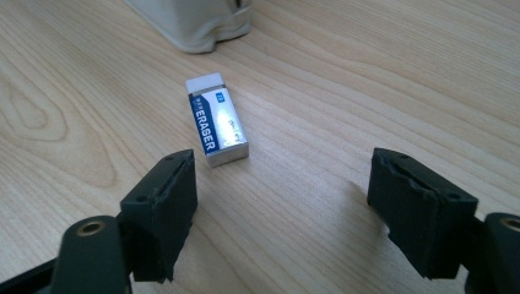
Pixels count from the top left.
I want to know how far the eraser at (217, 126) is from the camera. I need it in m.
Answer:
0.107 metres
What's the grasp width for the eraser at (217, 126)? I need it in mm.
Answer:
17 millimetres
